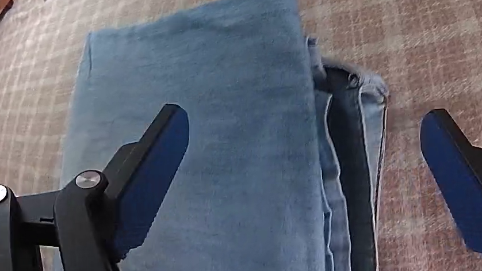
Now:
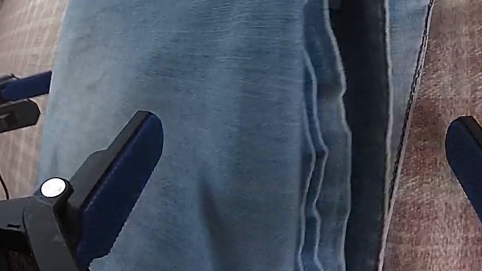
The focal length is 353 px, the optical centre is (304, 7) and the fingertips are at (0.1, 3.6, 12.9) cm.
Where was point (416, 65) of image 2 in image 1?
[379, 151]
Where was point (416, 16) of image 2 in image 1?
[376, 117]
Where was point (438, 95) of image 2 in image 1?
[396, 168]
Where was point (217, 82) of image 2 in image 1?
[254, 177]
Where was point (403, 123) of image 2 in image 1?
[376, 188]
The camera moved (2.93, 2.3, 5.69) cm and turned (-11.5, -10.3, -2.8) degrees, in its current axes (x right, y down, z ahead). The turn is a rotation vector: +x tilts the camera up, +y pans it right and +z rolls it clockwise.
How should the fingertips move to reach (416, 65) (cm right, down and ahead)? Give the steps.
In image 1: (379, 151)
Lens distortion: too large to triangulate
Depth ≈ 12.0 cm
Right of the camera ≈ 4.0 cm
Down from the camera ≈ 2.1 cm
Offset = (right, down, depth) - fingertips = (4.0, 2.1, 12.0) - (0.1, 3.6, 12.9) = (3.9, -1.5, -0.9) cm
Is that point where the fingertips would close? maybe
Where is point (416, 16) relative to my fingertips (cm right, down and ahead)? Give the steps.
In image 1: (376, 117)
Lens distortion: too large to triangulate
Depth ≈ 12.5 cm
Right of the camera ≈ 4.1 cm
Down from the camera ≈ 0.4 cm
Offset = (right, down, depth) - fingertips = (4.1, 0.4, 12.5) - (0.1, 3.6, 12.9) = (4.0, -3.2, -0.4) cm
Is that point where the fingertips would close? no
